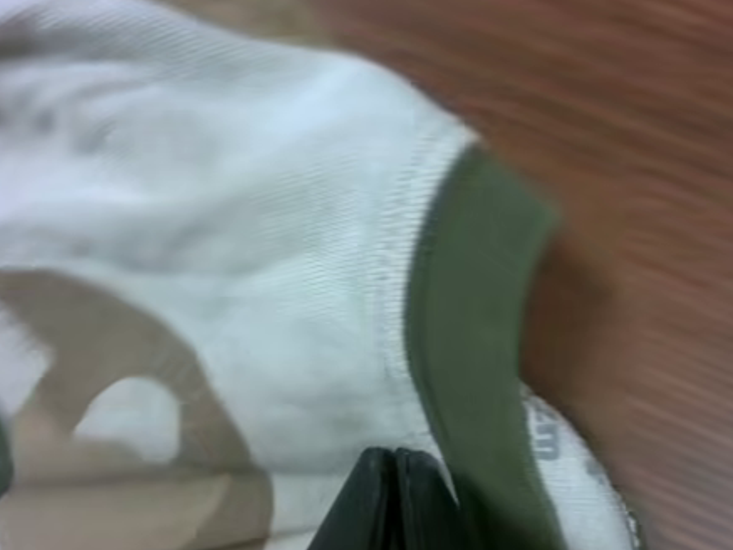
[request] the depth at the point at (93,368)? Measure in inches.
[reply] 4.4 inches.
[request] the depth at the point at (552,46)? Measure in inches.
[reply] 4.1 inches.
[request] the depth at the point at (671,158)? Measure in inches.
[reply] 3.8 inches.
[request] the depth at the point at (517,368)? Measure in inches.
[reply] 3.9 inches.
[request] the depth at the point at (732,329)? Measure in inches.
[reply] 3.7 inches.
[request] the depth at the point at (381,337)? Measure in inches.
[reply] 3.8 inches.
